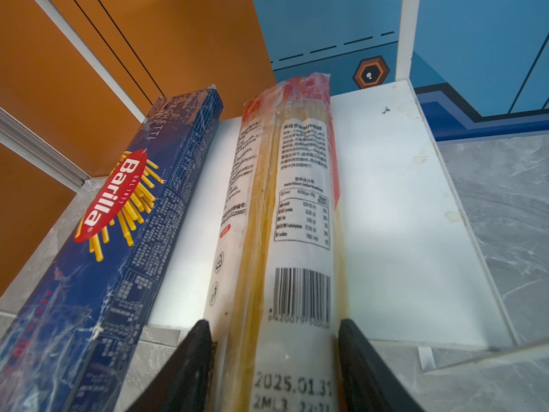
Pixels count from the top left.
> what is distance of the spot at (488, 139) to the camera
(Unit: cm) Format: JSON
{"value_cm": 33.2}
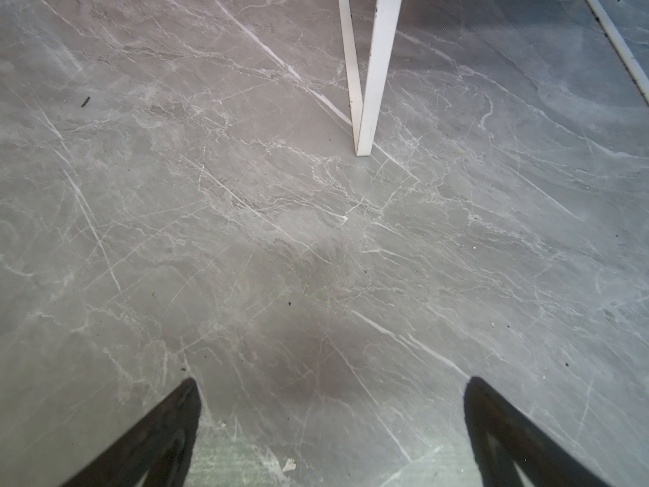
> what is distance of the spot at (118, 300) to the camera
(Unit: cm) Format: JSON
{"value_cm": 19.7}
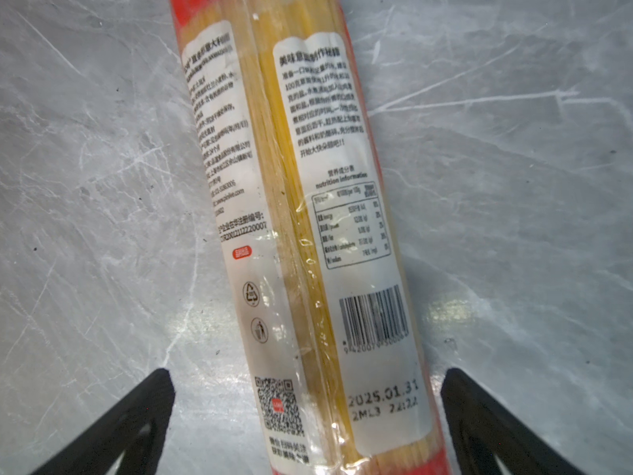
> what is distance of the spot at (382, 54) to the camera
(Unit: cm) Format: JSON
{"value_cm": 13.5}
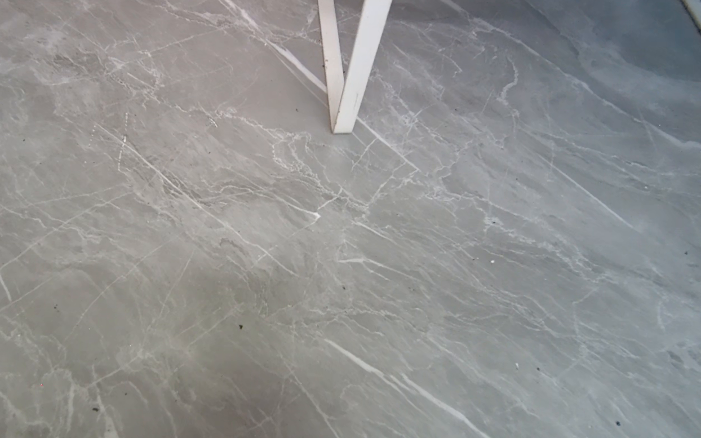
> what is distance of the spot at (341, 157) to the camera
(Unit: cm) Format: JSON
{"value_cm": 24.1}
